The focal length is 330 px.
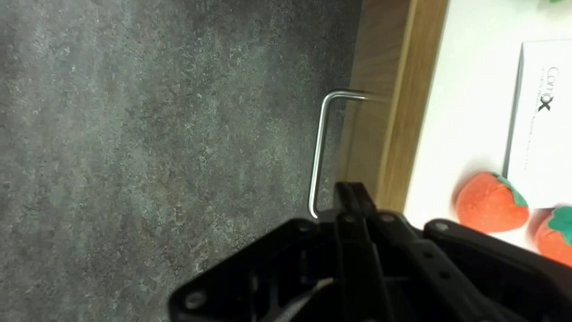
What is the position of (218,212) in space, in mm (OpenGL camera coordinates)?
(-230, -171, -1093)

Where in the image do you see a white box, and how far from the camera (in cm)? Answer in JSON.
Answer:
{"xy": [540, 142], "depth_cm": 29.5}

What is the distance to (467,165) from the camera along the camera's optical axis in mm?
309

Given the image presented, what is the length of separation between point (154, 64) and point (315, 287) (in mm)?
1011

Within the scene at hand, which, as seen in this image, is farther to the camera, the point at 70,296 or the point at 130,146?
the point at 70,296

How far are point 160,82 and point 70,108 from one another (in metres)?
0.309

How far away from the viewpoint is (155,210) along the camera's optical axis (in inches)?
43.42

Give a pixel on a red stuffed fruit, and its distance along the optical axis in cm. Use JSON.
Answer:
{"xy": [489, 205], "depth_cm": 27.4}

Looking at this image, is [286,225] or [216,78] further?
[216,78]

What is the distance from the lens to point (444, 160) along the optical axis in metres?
0.309

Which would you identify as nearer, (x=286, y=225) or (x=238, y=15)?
(x=286, y=225)

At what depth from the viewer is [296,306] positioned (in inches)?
4.56

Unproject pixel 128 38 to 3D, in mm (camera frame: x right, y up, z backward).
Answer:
(-470, 365, -971)

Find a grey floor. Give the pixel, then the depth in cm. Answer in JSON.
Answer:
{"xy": [157, 157], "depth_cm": 105.5}

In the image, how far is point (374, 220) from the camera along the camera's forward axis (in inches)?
5.04

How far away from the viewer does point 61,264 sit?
46.43 inches

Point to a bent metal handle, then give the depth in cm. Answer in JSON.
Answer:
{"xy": [318, 157], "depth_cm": 27.0}

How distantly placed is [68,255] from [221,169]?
0.657 metres

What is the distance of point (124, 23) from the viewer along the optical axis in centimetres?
96.2

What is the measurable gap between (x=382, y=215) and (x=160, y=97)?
100.0 centimetres

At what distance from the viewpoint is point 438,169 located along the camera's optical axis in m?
0.312
